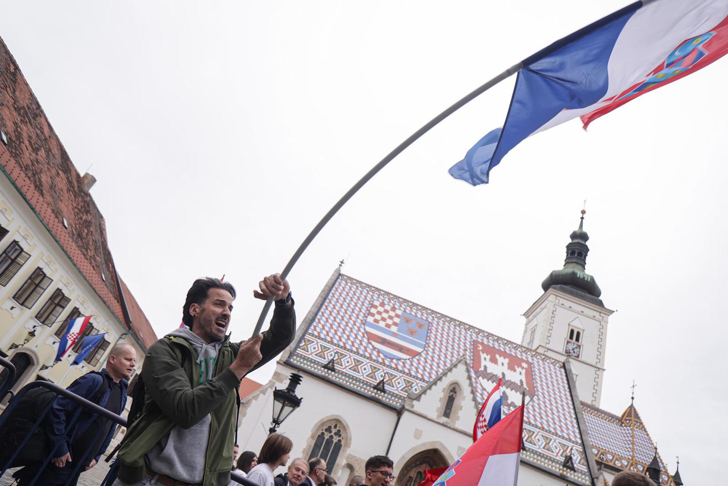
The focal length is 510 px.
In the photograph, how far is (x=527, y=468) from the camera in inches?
776

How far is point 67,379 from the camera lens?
21.3 m

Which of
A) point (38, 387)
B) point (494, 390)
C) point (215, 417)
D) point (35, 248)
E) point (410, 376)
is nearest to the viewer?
point (215, 417)

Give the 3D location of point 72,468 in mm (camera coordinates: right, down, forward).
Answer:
(-2164, 1674, 3789)

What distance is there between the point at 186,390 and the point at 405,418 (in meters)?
18.2

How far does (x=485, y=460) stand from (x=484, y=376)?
19.4 meters

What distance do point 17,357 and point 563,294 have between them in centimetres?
4185

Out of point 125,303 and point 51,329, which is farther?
point 125,303

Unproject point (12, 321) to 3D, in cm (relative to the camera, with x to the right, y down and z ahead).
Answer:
(-1147, 255, 1669)

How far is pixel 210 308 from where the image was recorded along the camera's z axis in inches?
101

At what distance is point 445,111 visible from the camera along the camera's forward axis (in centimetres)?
409

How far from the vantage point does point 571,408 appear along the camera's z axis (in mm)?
23953

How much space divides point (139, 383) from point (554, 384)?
1012 inches

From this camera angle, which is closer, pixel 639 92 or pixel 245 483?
pixel 245 483

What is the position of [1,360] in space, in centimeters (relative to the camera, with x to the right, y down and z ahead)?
(-249, 80, 350)

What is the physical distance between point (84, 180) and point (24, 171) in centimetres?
1304

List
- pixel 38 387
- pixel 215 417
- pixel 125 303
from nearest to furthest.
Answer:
pixel 215 417 < pixel 38 387 < pixel 125 303

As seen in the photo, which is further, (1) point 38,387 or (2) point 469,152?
(2) point 469,152

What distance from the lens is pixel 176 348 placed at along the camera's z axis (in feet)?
7.66

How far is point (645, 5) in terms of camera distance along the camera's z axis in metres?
4.34

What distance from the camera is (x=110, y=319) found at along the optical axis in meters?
23.4

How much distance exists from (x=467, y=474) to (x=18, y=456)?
3.48 meters

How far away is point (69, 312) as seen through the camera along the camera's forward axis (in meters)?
19.5
